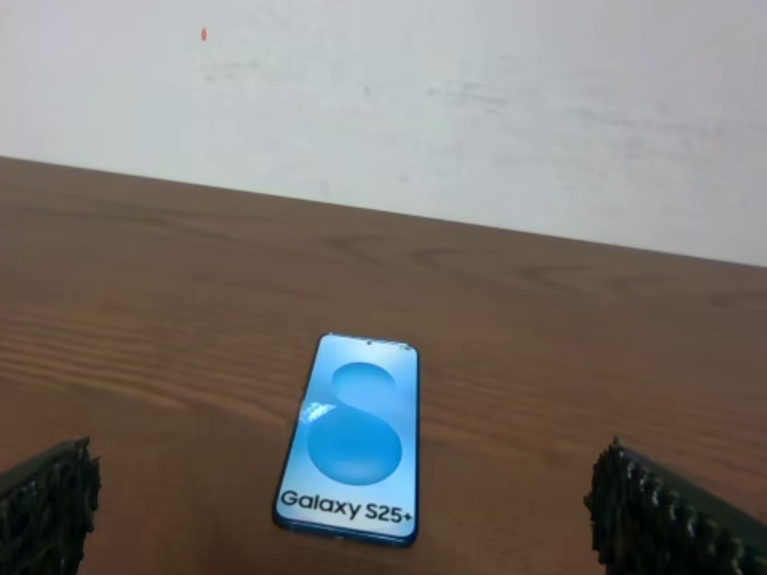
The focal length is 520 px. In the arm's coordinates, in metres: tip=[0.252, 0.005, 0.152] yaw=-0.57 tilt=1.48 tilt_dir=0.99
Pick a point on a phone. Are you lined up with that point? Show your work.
Phone: pixel (347, 495)
Going straight down, the gripper lands: below the image
Gap right in the image ≈ 0.019 m
Gap up in the image ≈ 0.112 m
Image right, in the arm's axes = (cos(yaw), sin(yaw)) = (cos(-0.57), sin(-0.57)) = (0.842, -0.540)
Image up, in the arm's axes = (-sin(yaw), cos(yaw)) = (0.540, 0.842)
Move = gap right · image right + gap up · image up = 0.019 · (0.842, -0.540) + 0.112 · (0.540, 0.842) = (0.076, 0.084) m
New position = tip + move = (0.252, 0.005) + (0.076, 0.084) = (0.328, 0.089) m
Distance to move = √(0.076² + 0.084²) = 0.113 m
Lined up (within 0.02 m)? 0.113 ≥ 0.02, so no
